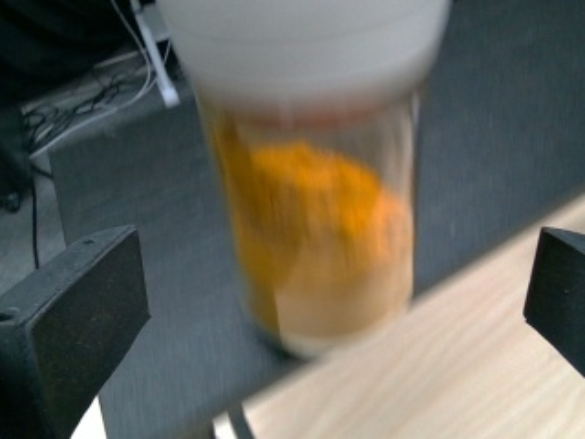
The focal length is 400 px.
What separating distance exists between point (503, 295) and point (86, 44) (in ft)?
6.550

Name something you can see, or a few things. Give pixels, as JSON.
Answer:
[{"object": "white lid", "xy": [309, 44]}]

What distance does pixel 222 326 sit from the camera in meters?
0.189

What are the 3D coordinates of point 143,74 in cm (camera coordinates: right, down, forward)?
(-73.4, -71.8, 196.4)

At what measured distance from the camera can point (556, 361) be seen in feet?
1.069

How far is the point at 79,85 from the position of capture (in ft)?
6.214

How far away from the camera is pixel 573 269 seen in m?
0.081

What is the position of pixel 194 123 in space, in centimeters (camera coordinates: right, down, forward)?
(-6.8, -6.7, 27.9)

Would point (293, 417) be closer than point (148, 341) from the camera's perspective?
No

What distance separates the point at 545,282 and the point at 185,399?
0.146 m

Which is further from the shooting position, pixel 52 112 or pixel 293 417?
pixel 52 112

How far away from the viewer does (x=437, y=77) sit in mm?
290

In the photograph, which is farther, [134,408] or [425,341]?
[425,341]

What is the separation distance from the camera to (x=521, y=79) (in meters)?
0.278

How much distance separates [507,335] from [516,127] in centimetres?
19.3

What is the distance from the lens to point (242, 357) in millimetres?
179

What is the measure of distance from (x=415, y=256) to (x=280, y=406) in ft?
0.641

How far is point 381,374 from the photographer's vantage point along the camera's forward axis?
332 millimetres
